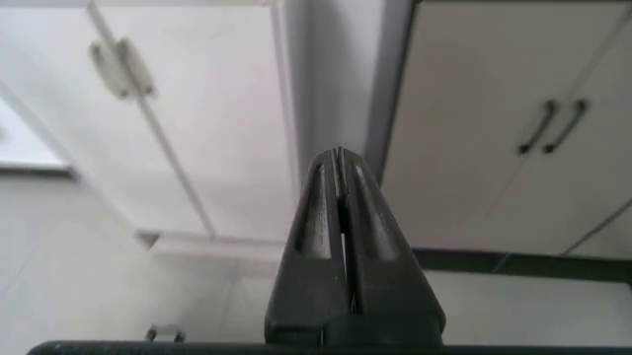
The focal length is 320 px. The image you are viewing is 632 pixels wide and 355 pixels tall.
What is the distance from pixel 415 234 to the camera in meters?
0.897
